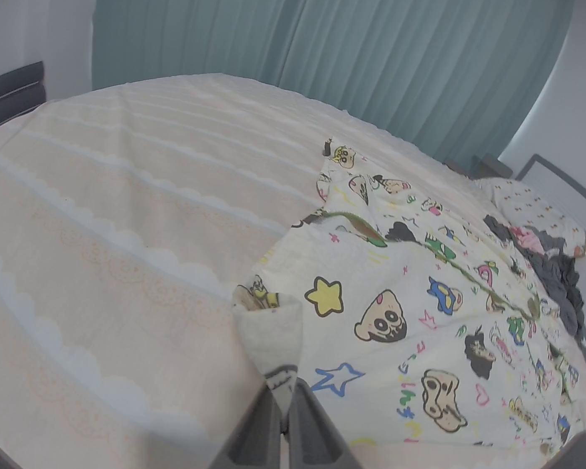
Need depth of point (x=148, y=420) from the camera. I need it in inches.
2.4 inches
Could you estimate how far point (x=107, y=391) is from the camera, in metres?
0.061 metres
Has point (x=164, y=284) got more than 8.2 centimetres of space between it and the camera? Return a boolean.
True
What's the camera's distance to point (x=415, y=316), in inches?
5.6 inches
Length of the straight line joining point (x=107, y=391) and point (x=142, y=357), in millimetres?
24 millimetres
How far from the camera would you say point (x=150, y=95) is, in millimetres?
440 millimetres
